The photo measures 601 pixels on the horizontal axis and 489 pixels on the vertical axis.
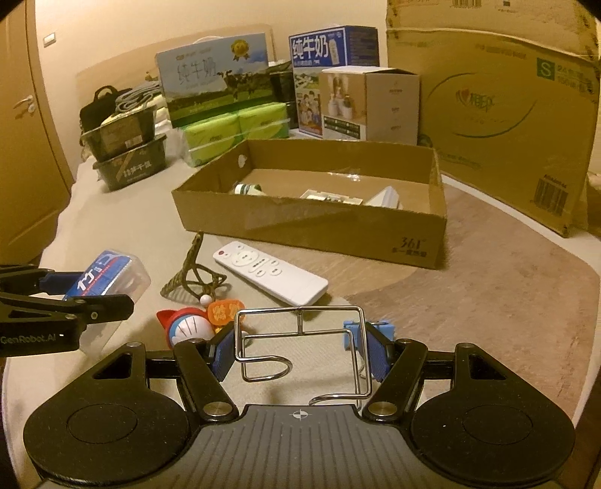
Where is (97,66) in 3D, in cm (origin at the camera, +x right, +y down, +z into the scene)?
(-115.7, -110.6, 99.8)

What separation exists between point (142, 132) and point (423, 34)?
24.93 inches

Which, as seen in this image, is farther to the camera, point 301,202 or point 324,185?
point 324,185

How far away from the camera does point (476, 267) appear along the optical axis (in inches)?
10.74

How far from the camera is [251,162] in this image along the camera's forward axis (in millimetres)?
509

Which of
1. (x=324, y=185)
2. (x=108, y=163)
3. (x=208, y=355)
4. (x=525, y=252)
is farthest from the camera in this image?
(x=108, y=163)

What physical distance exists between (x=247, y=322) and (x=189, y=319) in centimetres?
5.9

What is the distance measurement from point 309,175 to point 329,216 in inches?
8.58

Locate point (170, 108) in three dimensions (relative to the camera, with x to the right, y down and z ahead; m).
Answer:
(-0.299, -0.351, 0.535)

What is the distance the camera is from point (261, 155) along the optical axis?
49.6 cm

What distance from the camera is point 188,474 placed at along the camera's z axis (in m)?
0.036

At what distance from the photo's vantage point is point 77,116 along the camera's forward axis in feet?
3.530

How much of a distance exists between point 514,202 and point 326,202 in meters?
0.331

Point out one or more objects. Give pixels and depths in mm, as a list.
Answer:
- desk [470,286]: 254 mm

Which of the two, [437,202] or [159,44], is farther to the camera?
[159,44]

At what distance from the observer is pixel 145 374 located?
0.066 meters

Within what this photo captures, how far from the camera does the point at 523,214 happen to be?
0.342m

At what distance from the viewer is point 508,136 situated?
30.7 cm
